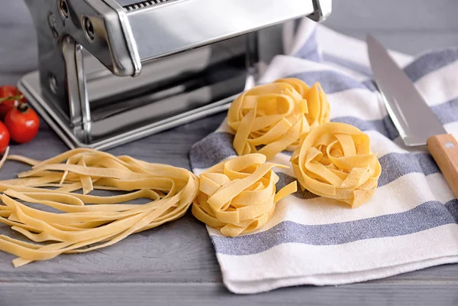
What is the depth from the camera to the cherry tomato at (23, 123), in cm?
88.3
